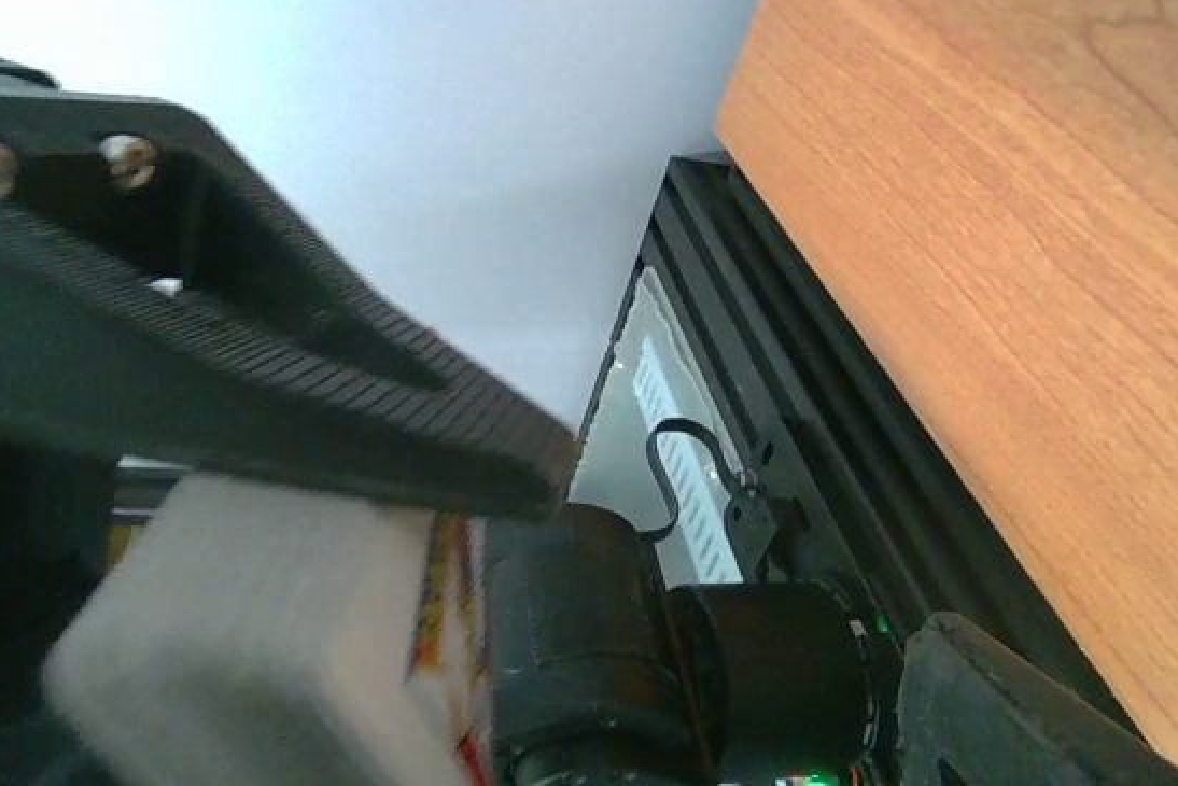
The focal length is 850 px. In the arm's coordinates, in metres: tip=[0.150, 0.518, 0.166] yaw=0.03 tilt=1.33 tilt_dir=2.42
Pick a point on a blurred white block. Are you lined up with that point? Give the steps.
Blurred white block: at (231, 679)
Where the gripper would land, going straight down: right of the image
Offset right in the image ≈ 0.033 m, after correcting for the viewing angle (in raw pixels, the point is left of the landing spot)
Offset up in the image ≈ 0.001 m
Image right, in the arm's axes = (cos(yaw), sin(yaw)) = (cos(0.03), sin(0.03)) = (1.000, 0.030)
Image up, in the arm's axes = (-sin(yaw), cos(yaw)) = (-0.030, 1.000)
Move = offset right · image right + offset up · image up = 0.033 · (1.000, 0.030) + 0.001 · (-0.030, 1.000) = (0.033, 0.002) m
New position = tip + move = (0.150, 0.518) + (0.033, 0.002) = (0.183, 0.520) m
Length of the move = √(0.033² + 0.002²) = 0.033 m
Lined up (within 0.02 m)? 0.033 ≥ 0.02, so no
